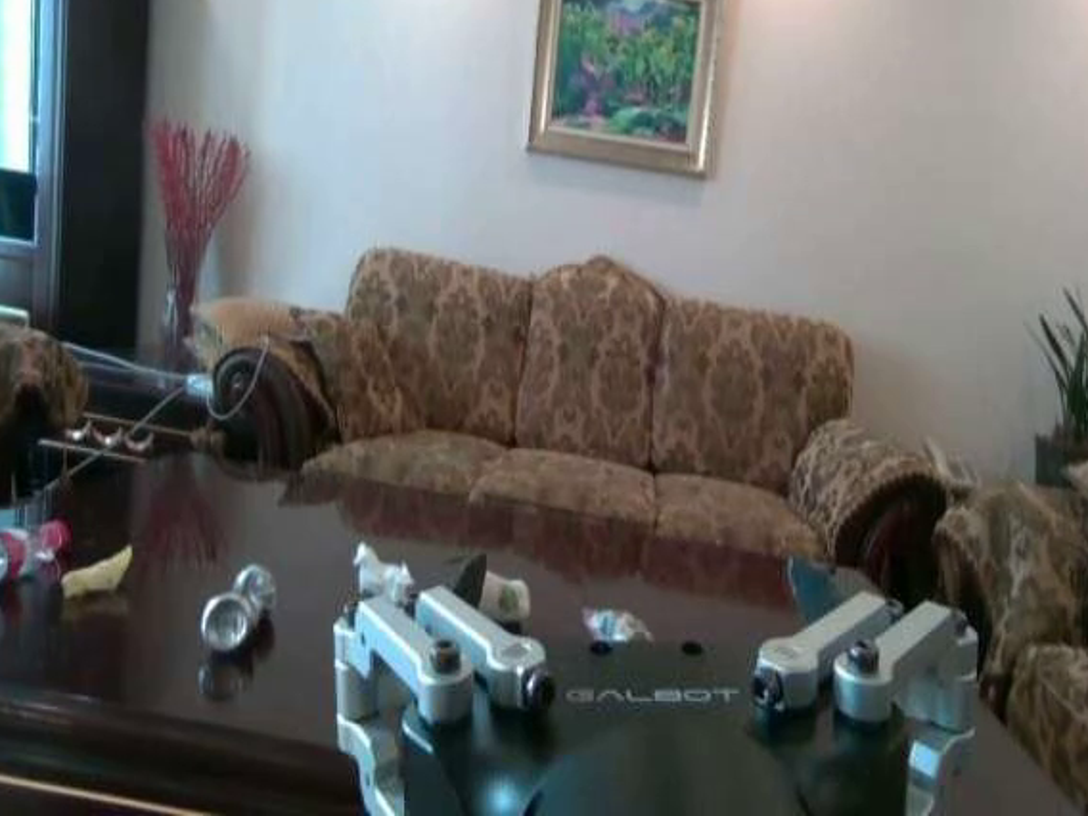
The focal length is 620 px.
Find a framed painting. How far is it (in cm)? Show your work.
Location: (629, 31)
Edge pixels: (537, 55), (715, 70)
Size in pixels = sqrt((715 - 537)**2 + (70 - 55)**2) = 179 px
Actual size ~ 77.8 cm
Depth = focal length * actual size / size in pixels = 620 * 77.8 / 179 = 269.5 cm
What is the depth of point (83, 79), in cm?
256.7
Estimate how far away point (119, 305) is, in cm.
283.9
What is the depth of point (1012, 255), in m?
2.650
